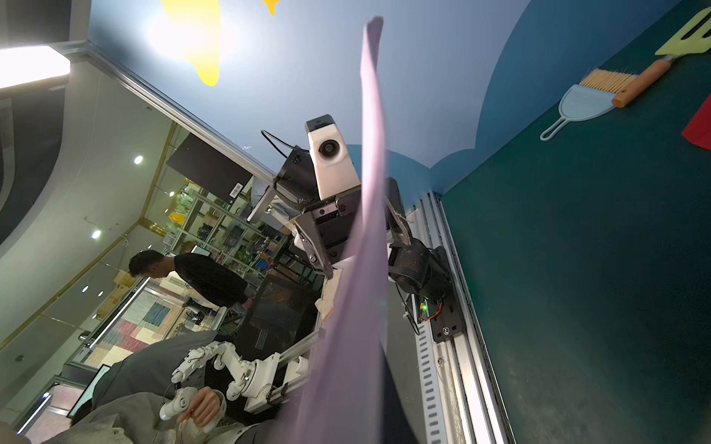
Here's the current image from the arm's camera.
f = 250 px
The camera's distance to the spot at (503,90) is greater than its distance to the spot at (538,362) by 24.2 cm.
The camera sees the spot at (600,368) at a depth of 30.0 cm.
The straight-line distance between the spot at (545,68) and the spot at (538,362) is 55.8 cm.
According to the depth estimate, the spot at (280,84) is 63.1 cm from the camera.
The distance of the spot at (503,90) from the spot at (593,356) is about 51.9 cm.
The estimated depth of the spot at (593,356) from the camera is 31.0 cm.
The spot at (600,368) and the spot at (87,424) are 119.1 cm apart.
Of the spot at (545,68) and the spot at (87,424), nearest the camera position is the spot at (545,68).
